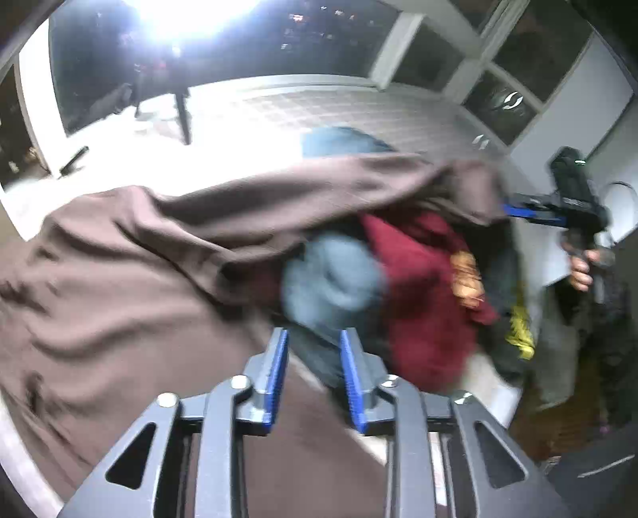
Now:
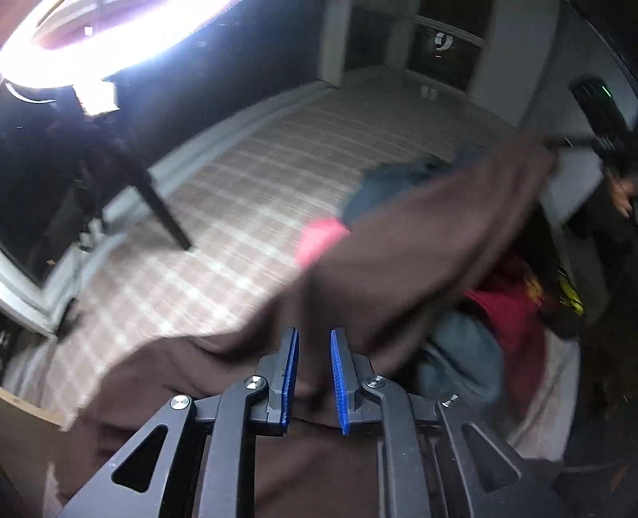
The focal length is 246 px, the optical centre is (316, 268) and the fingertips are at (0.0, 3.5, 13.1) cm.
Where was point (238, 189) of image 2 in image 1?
[247, 122]
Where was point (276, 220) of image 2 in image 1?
[260, 148]
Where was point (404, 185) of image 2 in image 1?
[362, 141]
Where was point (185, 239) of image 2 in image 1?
[188, 139]
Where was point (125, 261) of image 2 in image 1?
[139, 139]
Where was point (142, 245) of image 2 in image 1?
[157, 134]
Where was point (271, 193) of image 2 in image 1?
[269, 133]
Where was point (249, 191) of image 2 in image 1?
[254, 126]
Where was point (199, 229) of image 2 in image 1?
[202, 136]
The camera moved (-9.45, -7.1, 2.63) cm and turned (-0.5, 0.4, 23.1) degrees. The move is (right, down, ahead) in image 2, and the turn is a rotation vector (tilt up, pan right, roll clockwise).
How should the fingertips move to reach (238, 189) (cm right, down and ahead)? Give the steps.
Same point in image 1: (247, 122)
Lens distortion: too large to triangulate
Estimated depth ≈ 31.0 cm
Right of the camera ≈ -10.6 cm
Down from the camera ≈ -10.7 cm
Offset = (right, down, depth) - fingertips = (-10.6, -10.7, 31.0) - (0.0, 3.5, 13.1) = (-10.6, -14.2, 17.9) cm
If I closed now, would that point be between the fingertips? no
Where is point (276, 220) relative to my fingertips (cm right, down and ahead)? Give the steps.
Same point in image 1: (260, 148)
Lens distortion: too large to triangulate
Estimated depth ≈ 28.5 cm
Right of the camera = (x - centre x) × depth / focal length = (276 - 316) × 28.5 / 246 = -4.6 cm
Down from the camera = (y - centre y) × depth / focal length = (220 - 268) × 28.5 / 246 = -5.6 cm
Offset = (right, down, depth) - fingertips = (-4.6, -5.6, 28.5) - (0.0, 3.5, 13.1) = (-4.6, -9.1, 15.4) cm
If I closed now, would that point be between the fingertips? no
